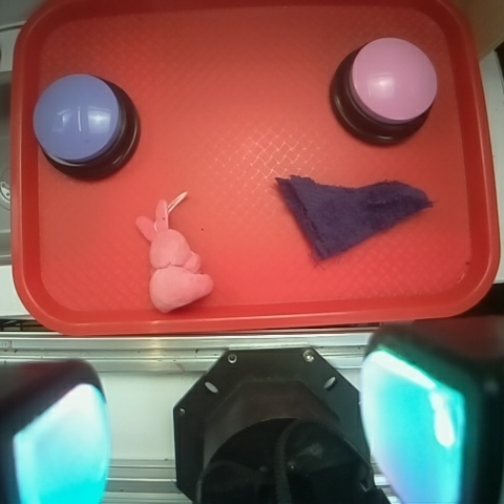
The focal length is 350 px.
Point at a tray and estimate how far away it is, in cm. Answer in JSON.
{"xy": [227, 83], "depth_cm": 30.2}
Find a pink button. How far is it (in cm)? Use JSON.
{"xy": [395, 83], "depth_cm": 26.5}
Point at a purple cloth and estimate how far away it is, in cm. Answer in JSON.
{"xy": [338, 217], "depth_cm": 28.5}
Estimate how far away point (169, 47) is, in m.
0.303
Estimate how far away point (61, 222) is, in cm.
29.4
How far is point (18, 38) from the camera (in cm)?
29.1
